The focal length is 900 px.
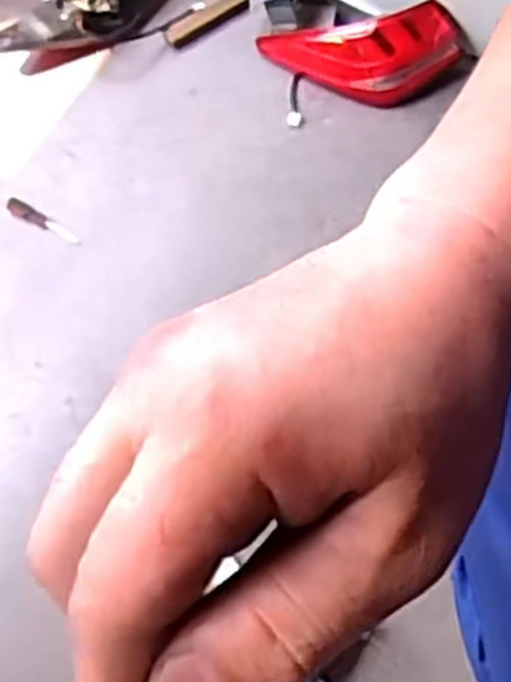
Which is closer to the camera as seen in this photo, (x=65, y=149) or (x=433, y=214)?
(x=433, y=214)

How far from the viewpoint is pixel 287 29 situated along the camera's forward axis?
159.1cm

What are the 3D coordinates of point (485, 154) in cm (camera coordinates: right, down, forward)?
(6.7, -5.3, 25.2)

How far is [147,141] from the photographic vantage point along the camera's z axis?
1590mm

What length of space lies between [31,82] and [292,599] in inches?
59.78

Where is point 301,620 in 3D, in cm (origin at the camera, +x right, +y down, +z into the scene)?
(1.1, 5.8, 20.9)

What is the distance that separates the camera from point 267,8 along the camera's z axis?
1567 mm

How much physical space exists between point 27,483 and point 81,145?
55.5 cm

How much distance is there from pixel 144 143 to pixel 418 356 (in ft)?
4.72

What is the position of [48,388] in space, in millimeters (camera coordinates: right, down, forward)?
(-312, 64, 1474)

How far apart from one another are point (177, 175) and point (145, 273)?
0.18m

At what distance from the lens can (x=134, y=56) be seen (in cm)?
162.8

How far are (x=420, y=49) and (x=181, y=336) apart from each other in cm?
145.0

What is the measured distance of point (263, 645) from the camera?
0.21 meters

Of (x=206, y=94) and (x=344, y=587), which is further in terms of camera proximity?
(x=206, y=94)

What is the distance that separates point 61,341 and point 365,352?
1.32 metres

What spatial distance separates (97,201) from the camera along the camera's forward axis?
1554mm

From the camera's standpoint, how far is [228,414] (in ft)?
0.65

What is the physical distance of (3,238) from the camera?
5.033 feet

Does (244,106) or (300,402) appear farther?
(244,106)

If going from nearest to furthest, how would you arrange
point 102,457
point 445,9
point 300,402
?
point 300,402, point 102,457, point 445,9

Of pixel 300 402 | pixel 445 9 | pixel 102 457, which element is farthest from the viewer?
pixel 445 9

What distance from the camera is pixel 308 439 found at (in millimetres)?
199
